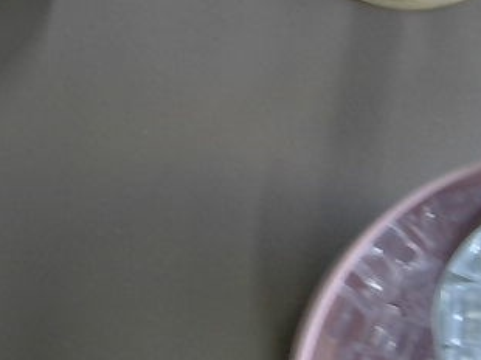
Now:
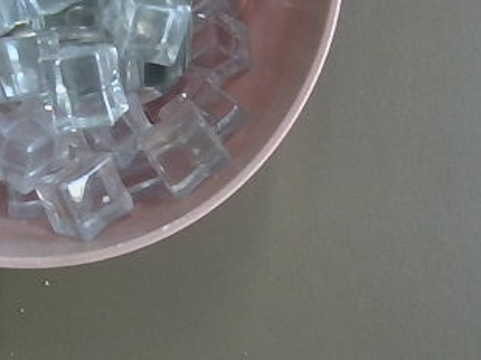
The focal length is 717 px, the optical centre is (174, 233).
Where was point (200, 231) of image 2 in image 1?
out of view
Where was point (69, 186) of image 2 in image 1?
out of view
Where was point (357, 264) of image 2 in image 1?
out of view
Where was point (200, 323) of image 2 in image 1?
out of view
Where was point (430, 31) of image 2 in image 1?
out of view
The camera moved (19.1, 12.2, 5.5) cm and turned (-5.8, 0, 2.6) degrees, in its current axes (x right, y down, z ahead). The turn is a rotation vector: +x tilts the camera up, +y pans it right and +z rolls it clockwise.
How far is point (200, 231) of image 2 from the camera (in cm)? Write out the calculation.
In image 1: out of view, so can't triangulate
Depth by eye ≈ 32.7 cm
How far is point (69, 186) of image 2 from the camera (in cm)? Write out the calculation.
In image 1: out of view, so can't triangulate
Depth by eye ≈ 24.1 cm
